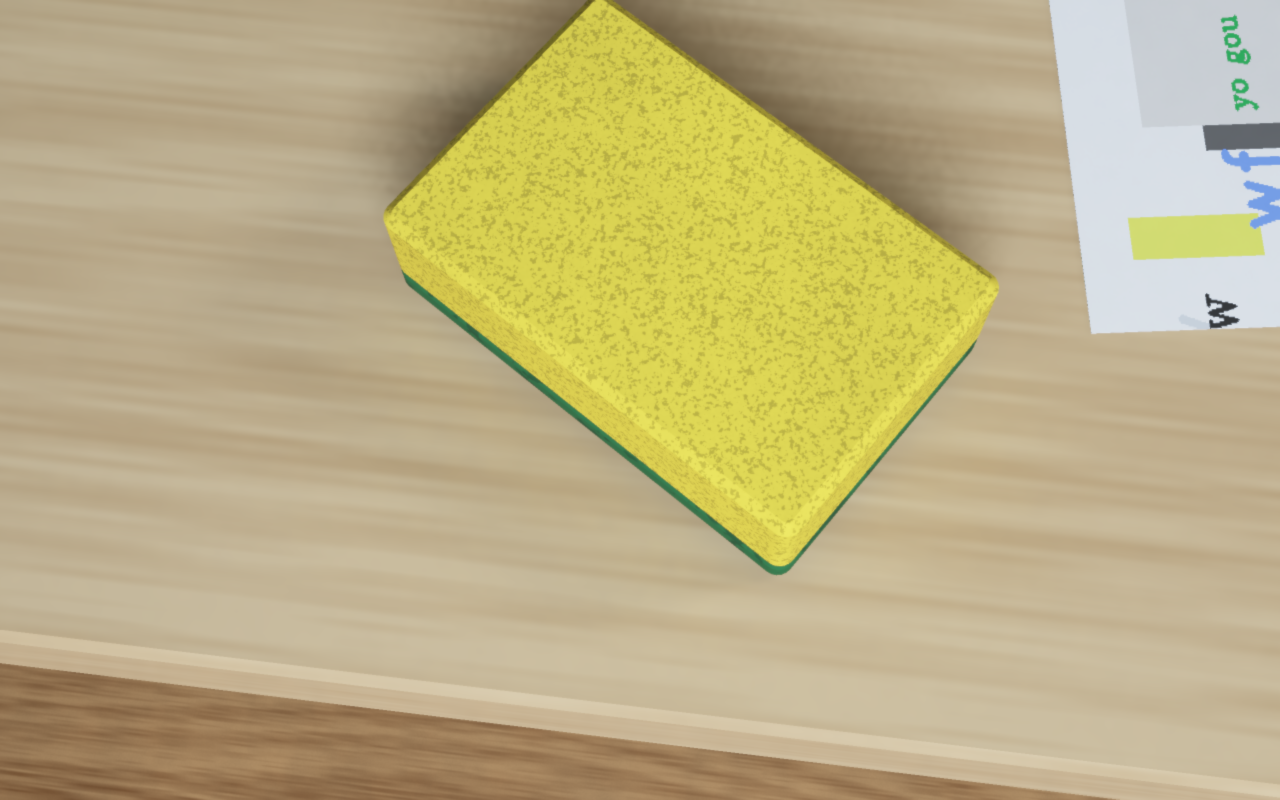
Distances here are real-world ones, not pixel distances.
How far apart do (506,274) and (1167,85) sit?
14.7 centimetres

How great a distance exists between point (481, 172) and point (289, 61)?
68mm

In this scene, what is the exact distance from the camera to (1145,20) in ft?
1.211

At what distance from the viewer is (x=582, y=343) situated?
0.315 m

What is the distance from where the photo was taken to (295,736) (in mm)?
1198

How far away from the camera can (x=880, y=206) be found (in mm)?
323

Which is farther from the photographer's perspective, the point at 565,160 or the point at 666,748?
the point at 666,748

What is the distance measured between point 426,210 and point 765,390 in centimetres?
7.1

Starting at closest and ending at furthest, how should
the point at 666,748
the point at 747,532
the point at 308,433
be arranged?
the point at 747,532 → the point at 308,433 → the point at 666,748

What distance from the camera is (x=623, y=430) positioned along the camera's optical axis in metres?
0.322

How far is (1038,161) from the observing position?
14.13 inches

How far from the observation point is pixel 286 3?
37.4 centimetres

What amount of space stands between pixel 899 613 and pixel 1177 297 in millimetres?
86

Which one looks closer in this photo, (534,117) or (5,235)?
(534,117)

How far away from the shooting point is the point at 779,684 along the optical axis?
12.76 inches

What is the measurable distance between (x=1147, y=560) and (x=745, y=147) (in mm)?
108

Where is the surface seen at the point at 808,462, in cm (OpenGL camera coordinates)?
(2.9, -1.1, -30.6)

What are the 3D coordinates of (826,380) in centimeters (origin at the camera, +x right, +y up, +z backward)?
(3.3, 0.3, -31.1)

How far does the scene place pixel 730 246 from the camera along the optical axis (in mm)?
320

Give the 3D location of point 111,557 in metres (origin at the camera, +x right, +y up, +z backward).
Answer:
(-0.100, -0.030, -0.334)

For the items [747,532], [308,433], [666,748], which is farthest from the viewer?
[666,748]

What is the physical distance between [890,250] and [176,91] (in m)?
0.155
